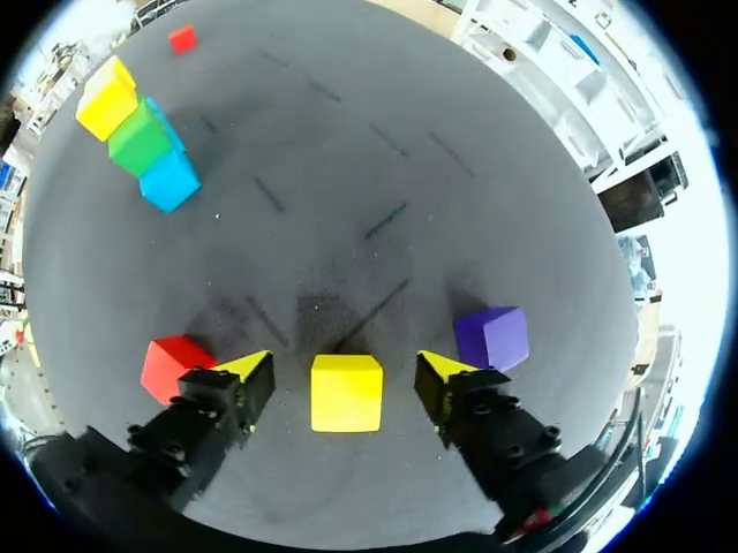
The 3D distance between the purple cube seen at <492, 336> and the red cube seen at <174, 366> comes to 15.2 cm.
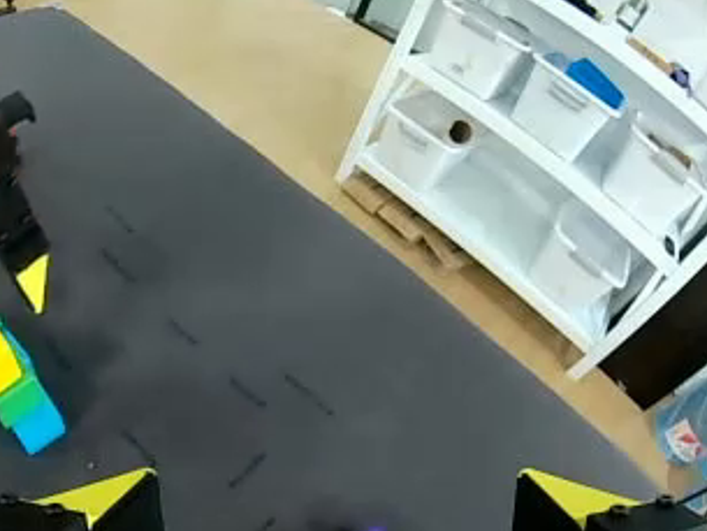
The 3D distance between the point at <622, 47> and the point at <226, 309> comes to 125.2 cm.
